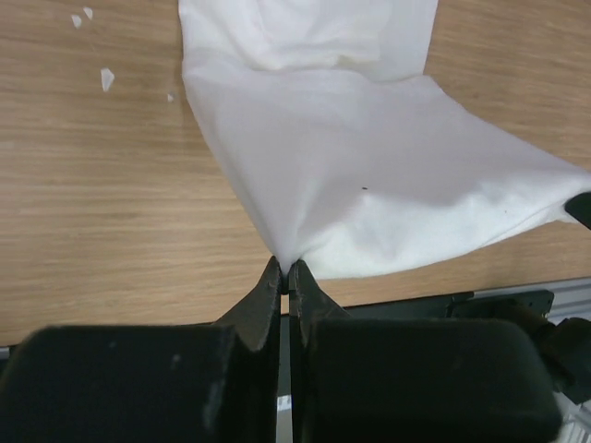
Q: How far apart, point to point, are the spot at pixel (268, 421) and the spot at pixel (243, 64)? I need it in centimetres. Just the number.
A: 28.6
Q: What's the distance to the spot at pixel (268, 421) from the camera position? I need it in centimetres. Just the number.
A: 7.2
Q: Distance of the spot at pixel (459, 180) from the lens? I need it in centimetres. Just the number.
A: 20.3
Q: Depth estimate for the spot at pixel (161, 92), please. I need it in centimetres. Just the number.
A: 28.9
